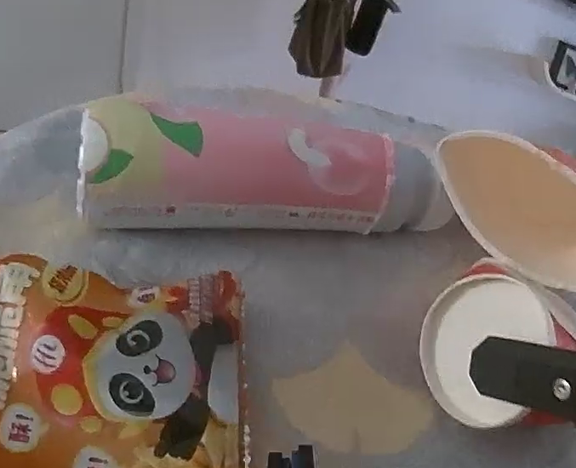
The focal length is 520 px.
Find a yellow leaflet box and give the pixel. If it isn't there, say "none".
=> none
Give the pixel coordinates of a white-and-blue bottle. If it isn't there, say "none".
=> none
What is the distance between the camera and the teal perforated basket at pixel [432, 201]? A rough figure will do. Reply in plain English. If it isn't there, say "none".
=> none
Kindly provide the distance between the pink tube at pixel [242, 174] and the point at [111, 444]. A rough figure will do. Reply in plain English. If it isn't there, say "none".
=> 11 centimetres
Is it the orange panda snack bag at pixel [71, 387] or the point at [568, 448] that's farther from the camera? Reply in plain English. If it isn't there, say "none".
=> The point at [568, 448], it's more distant.
